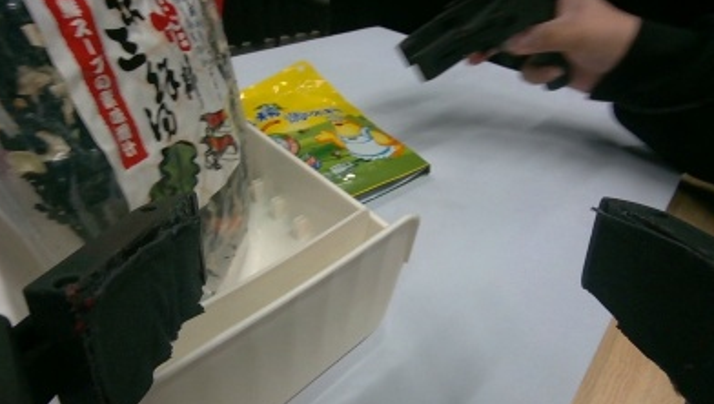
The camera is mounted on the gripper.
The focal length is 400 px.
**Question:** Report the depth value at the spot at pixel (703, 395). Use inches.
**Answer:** The depth is 2.6in.

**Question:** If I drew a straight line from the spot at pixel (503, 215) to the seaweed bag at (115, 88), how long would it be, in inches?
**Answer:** About 10.3in, straight-line.

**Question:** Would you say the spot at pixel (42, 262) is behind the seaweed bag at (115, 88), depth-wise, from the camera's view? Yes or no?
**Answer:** no

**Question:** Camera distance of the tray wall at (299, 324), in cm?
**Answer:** Somewhere near 13.3cm.

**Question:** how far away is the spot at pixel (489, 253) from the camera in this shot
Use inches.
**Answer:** 10.5in or so.

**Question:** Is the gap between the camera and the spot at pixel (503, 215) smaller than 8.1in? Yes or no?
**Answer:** no

